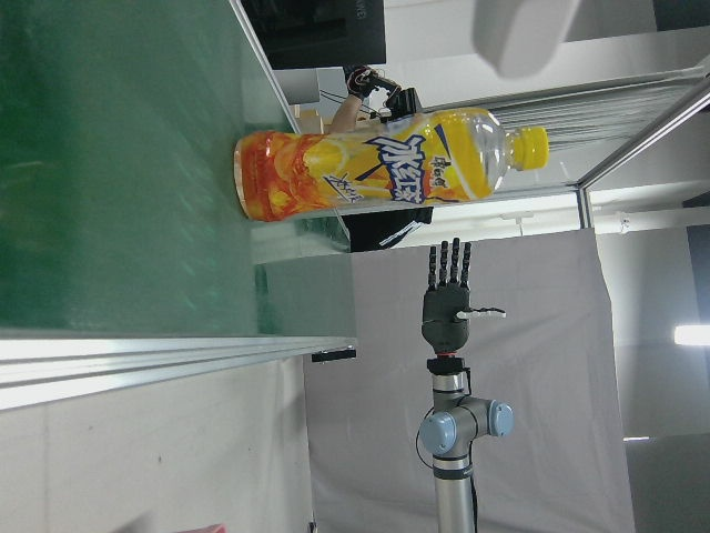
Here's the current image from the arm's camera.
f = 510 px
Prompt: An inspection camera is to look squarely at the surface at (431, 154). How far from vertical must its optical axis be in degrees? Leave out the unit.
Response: 75

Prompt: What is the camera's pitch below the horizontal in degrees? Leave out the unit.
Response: 4

